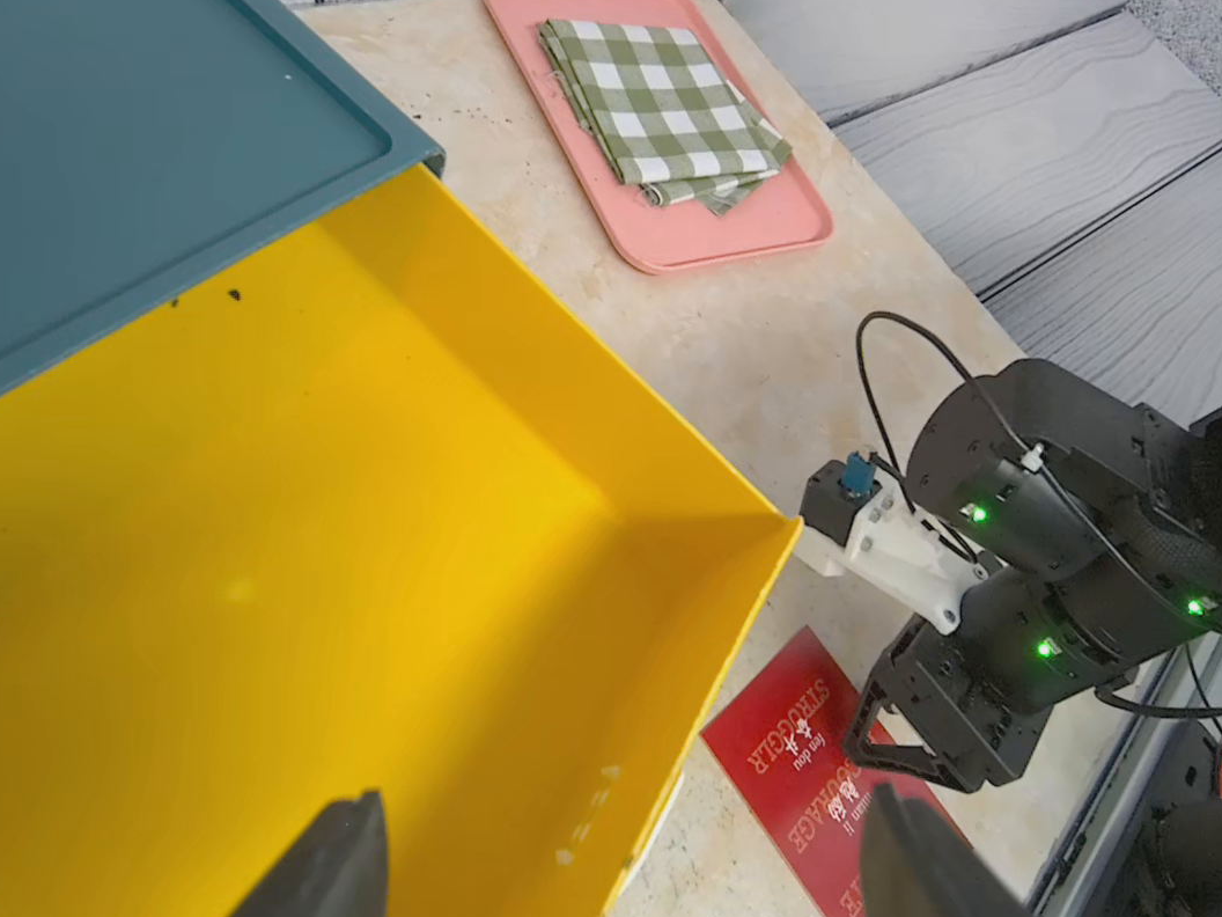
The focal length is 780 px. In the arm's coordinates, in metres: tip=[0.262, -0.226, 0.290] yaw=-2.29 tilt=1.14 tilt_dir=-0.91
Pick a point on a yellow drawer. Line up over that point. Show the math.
Yellow drawer: pixel (188, 545)
Going straight down, the gripper lands at: (481, 875)
Error right in the picture ≈ -0.075 m
Error up in the picture ≈ 0.081 m
Picture right, in the arm's axes = (cos(yaw), sin(yaw)) = (cos(-2.29), sin(-2.29)) = (-0.659, -0.752)
Picture up, in the arm's axes = (-sin(yaw), cos(yaw)) = (0.752, -0.659)
Move = error right × picture right + error up × picture up = -0.075 × (-0.659, -0.752) + 0.081 × (0.752, -0.659) = (0.110, 0.003) m
New position = tip + move = (0.262, -0.226) + (0.110, 0.003) = (0.372, -0.223) m
Distance to move = √(0.110² + 0.003²) = 0.110 m
Already lined up (within 0.02 m)? 0.110 ≥ 0.02, so no
